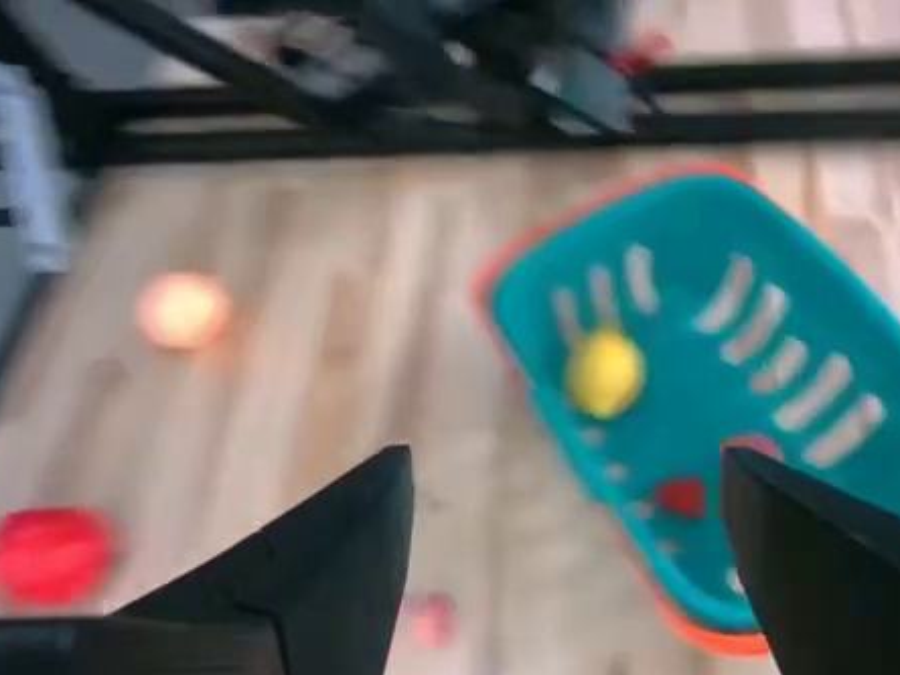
Prompt: From the gripper, is the small red bumpy berry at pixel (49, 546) toward the right or left edge of the image?
Response: left

Prompt: Horizontally, is the yellow lemon to the left or right of the gripper in the frame?
Response: right

Prompt: The small red bumpy berry doesn't move. Which direction in the frame, up or down, does the yellow lemon have to travel to reach it?
Response: down

Prompt: Moving the gripper 9.4 cm ahead, are its fingertips left short of the small red bumpy berry? True or false?
Response: true

